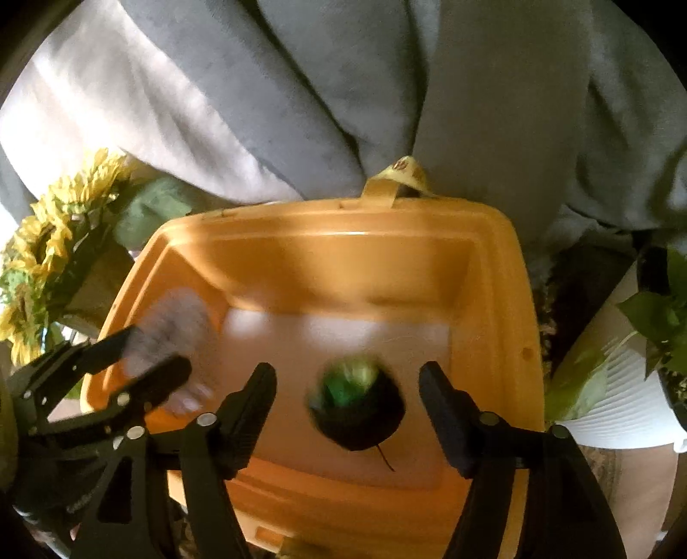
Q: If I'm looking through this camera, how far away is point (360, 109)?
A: 14.7 cm
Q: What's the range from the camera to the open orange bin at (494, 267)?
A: 12.8 cm
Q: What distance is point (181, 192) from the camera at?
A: 21.2 cm
